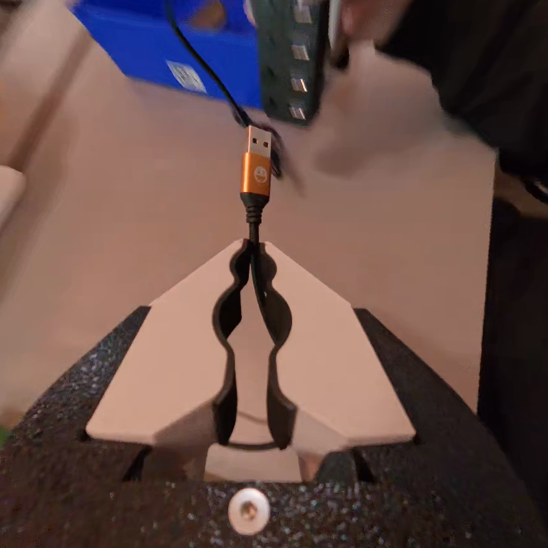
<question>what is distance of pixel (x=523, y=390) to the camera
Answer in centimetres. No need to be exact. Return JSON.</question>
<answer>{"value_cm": 26}</answer>
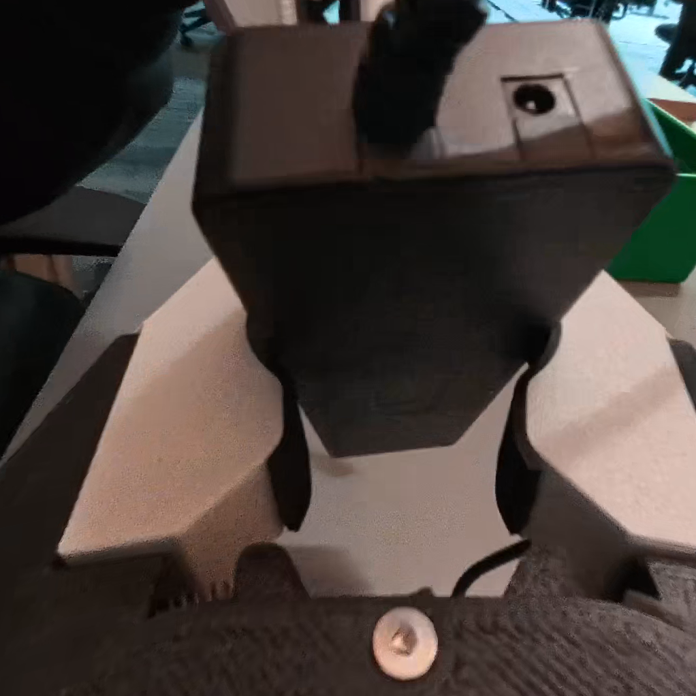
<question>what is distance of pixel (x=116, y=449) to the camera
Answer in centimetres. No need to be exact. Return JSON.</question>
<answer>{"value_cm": 8}</answer>
